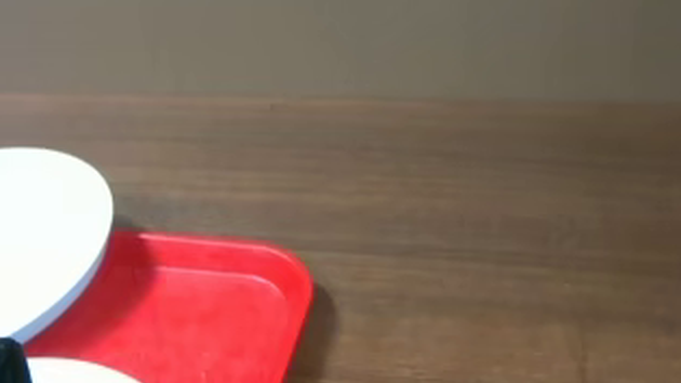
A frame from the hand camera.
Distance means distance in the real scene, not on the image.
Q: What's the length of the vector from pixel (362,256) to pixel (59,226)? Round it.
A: About 0.19 m
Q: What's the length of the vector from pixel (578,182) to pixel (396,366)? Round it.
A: About 0.22 m
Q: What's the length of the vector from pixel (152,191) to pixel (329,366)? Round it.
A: About 0.22 m
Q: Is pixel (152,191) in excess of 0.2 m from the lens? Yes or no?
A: Yes
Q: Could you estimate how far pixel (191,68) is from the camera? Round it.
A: About 0.64 m
